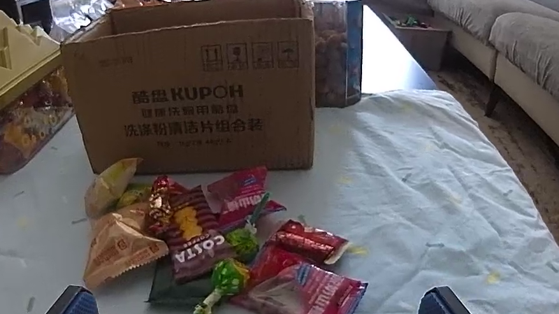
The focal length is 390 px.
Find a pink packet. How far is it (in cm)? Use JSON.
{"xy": [241, 196], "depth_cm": 30.9}
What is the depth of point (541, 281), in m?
0.23
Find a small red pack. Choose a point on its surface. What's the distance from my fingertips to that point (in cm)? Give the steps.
Where the fingertips would meet: pixel (261, 279), depth ≈ 12.9 cm
Small red pack: pixel (309, 241), depth ≈ 27.7 cm
Forward = object depth − fingertip depth = 27.7 − 12.9 = 14.8 cm
Right of the fingertips ≈ 3.6 cm
Down from the fingertips ≈ 1.3 cm
Total distance = √(forward² + right² + down²) = √(14.8² + 3.6² + 1.3²) = 15.3 cm
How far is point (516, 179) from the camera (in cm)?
34.2
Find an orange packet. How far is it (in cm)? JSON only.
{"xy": [116, 249], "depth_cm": 26.7}
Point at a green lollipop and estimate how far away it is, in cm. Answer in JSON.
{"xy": [229, 277], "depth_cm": 24.6}
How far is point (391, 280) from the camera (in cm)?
25.9
